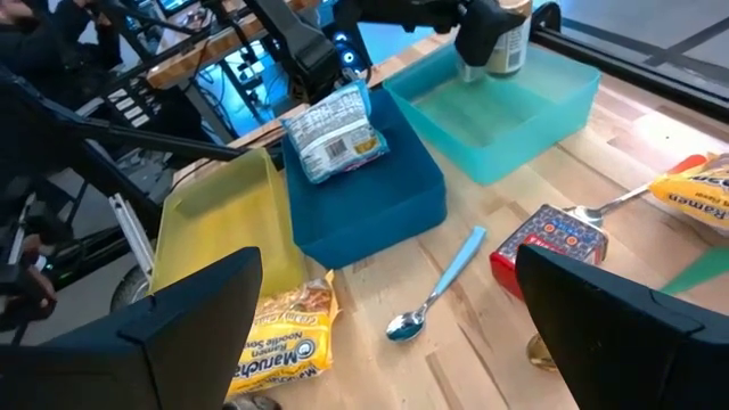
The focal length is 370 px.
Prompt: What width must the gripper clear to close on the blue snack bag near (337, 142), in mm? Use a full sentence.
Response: Width-wise, the blue snack bag near (337, 142) comes in at 114 mm.

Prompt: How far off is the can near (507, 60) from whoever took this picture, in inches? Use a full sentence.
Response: The estimated depth of the can near (507, 60) from the camera is 19.5 in.

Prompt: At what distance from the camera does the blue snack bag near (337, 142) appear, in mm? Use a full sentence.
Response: The blue snack bag near (337, 142) sits 543 mm from the camera.

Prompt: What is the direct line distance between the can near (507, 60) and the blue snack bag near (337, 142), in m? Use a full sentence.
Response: Between the can near (507, 60) and the blue snack bag near (337, 142), the distance is 0.258 m.

